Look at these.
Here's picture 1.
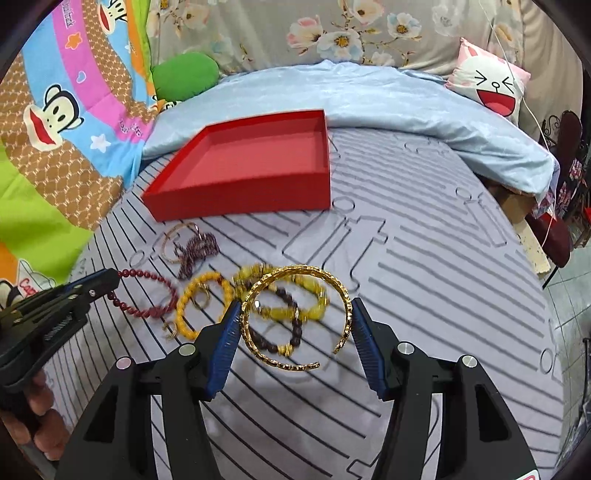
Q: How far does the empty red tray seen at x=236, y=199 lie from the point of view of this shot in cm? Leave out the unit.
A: 24.3
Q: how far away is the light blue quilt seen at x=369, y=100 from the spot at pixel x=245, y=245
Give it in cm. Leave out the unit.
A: 47.3
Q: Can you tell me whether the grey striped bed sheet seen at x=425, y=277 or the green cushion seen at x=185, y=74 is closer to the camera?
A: grey striped bed sheet
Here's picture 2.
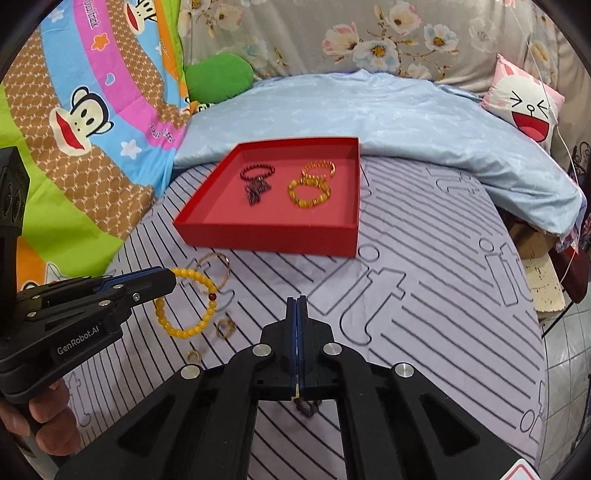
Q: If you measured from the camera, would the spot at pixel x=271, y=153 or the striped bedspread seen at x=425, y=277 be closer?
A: striped bedspread seen at x=425, y=277
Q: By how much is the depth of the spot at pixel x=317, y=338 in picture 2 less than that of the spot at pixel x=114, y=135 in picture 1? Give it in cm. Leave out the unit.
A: 31.8
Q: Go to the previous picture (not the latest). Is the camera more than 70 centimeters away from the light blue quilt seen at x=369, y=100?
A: No.
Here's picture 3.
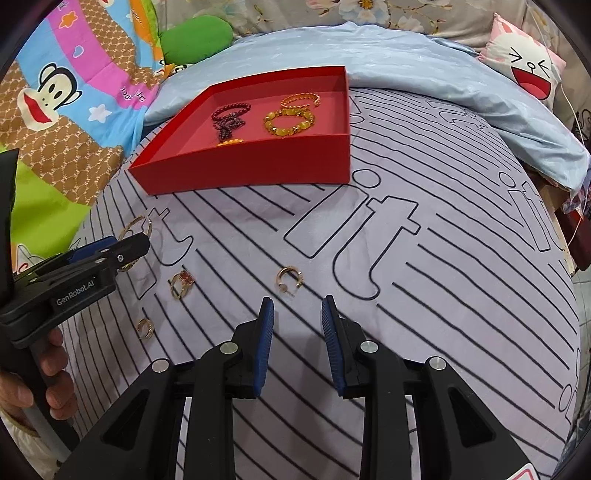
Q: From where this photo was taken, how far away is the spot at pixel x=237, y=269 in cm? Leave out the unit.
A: 16.6
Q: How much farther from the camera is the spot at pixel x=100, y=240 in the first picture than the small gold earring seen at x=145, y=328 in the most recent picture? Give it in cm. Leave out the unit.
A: 12.7
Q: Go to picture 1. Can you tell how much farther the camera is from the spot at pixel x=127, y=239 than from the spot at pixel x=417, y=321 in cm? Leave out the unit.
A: 11.2
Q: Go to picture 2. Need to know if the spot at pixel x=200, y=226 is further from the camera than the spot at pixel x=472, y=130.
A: No.
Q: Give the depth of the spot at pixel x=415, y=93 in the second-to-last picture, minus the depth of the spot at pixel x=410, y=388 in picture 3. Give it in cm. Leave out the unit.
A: 57.0
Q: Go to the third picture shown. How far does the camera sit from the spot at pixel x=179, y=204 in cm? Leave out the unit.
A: 21.8
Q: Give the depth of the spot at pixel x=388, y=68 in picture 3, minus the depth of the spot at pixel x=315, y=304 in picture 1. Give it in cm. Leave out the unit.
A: 10.8
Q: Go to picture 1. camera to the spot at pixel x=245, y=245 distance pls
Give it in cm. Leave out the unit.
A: 23.2
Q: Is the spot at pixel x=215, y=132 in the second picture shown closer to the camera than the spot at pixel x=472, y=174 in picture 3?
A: No.
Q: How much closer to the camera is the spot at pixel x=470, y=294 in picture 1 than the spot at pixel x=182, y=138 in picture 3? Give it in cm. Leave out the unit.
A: 12.1
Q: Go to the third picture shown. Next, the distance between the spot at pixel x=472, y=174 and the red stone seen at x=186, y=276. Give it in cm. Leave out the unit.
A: 29.0
